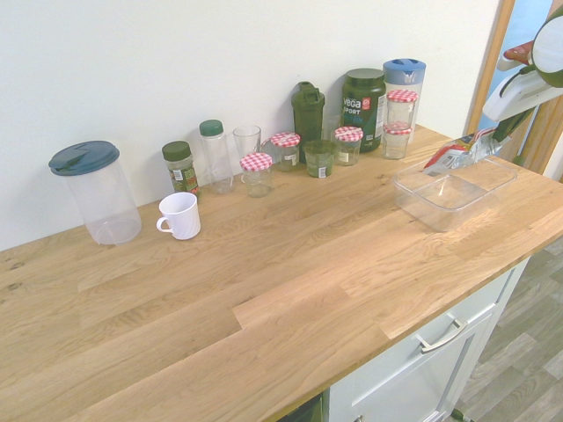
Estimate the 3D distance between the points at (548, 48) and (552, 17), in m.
0.040
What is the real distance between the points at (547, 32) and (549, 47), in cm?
1.9
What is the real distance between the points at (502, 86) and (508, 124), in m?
0.144
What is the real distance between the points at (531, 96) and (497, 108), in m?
0.061
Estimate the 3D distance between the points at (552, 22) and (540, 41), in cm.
2.2
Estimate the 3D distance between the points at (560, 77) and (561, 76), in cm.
0.2
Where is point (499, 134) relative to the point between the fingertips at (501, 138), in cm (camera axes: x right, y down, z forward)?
-1.1, -0.5, -0.9
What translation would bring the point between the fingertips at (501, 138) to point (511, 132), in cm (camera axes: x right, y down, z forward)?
0.0, -0.6, -3.0
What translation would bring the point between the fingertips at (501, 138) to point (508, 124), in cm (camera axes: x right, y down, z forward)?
-1.6, -1.8, -4.4
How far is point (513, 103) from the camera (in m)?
0.564
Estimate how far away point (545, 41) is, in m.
0.424
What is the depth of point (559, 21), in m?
0.409
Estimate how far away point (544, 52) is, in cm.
42.8
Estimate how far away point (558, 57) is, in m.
0.413
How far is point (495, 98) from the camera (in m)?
0.572
